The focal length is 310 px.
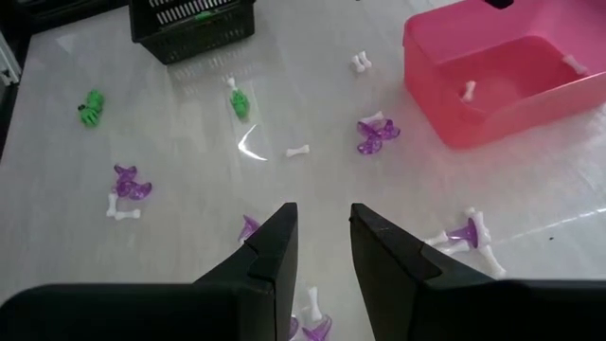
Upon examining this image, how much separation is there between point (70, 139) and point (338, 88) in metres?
0.325

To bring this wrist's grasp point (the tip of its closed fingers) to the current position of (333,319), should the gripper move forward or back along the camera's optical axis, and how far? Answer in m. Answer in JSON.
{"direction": "forward", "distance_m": 0.124}

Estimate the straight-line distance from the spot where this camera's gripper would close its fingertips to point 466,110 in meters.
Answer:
0.184

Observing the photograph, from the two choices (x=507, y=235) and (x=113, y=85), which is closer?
(x=507, y=235)

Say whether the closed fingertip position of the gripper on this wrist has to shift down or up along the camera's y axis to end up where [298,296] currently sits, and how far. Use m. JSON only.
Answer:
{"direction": "down", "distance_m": 0.083}

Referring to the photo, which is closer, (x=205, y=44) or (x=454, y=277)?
(x=454, y=277)

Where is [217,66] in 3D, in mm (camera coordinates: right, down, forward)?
(-108, -130, 395)

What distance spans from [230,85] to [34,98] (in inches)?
11.17

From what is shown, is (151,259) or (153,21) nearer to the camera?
(151,259)

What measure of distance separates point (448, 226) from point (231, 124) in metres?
0.238

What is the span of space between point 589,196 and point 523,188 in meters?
0.048

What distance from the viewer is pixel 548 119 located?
0.918 ft

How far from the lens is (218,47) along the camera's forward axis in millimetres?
411

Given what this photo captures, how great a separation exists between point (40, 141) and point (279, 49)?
0.316m

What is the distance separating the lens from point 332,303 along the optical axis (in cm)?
23.8

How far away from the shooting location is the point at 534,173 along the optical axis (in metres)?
0.267

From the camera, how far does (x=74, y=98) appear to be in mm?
407

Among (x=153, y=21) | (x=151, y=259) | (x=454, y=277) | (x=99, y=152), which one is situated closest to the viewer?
(x=454, y=277)

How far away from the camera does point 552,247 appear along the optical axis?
0.236m

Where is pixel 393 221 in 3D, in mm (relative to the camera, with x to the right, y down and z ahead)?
(78, 45, 264)

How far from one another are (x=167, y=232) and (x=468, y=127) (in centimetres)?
28.1

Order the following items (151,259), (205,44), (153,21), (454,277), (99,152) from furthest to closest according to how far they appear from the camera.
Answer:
(153,21) > (205,44) > (99,152) > (151,259) > (454,277)

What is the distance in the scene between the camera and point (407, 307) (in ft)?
0.213

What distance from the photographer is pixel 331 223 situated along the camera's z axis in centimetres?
27.1

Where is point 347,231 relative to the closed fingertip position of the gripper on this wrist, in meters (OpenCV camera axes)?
(0.029, 0.036, 0.156)

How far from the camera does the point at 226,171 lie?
1.025 ft

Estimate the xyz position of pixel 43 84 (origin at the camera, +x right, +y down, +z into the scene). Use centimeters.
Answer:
(-36.5, -11.8, 43.2)
